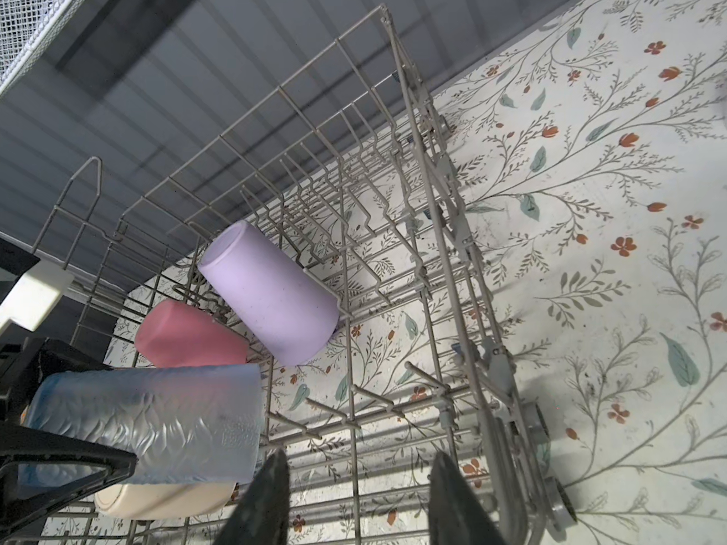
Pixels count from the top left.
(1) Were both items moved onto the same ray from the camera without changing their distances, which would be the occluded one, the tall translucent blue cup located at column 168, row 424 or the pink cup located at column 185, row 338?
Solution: the pink cup
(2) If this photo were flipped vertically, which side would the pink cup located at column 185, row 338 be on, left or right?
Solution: left
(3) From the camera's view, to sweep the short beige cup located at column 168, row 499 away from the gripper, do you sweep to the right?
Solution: no
